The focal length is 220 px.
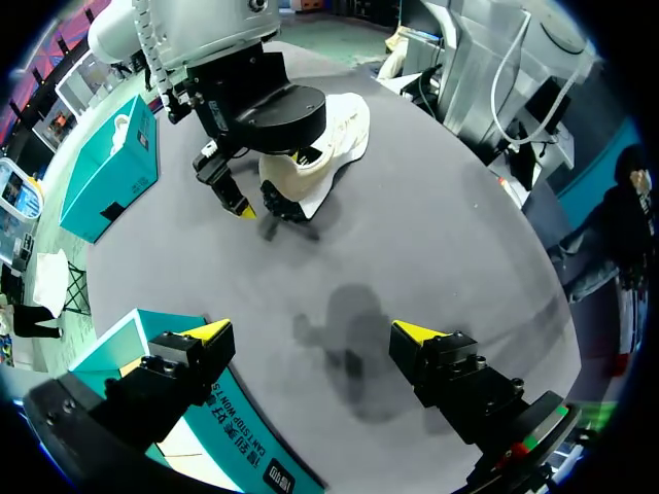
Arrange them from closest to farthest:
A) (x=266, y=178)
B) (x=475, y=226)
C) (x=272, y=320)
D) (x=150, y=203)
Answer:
(x=266, y=178), (x=272, y=320), (x=475, y=226), (x=150, y=203)

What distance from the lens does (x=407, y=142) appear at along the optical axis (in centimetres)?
37.8

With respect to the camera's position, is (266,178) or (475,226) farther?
(475,226)

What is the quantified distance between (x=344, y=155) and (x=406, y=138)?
160mm

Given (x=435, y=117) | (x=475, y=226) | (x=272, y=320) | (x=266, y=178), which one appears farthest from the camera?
(x=435, y=117)

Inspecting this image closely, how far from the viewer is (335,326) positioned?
11.04 inches

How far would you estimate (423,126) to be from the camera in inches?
15.52

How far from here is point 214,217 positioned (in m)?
0.34

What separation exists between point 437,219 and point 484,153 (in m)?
0.65

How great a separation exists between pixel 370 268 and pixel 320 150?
0.18 metres

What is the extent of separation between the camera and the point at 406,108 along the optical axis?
0.42m

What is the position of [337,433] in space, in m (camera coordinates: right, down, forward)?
(0.021, 0.269, 0.226)

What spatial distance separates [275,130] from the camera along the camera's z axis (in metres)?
0.13

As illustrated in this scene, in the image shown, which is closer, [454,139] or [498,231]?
[498,231]

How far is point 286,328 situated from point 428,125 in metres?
0.50

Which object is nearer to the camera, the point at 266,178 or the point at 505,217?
the point at 266,178

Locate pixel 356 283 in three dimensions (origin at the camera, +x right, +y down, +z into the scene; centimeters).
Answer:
(4.8, 5.1, 29.8)

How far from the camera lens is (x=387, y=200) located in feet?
1.11

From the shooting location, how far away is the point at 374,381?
0.826 ft

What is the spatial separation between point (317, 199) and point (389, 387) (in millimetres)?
295

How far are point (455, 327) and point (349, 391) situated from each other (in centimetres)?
18.0

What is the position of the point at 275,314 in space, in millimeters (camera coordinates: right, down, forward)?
(-66, 95, 289)

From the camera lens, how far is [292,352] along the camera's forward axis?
0.889 feet
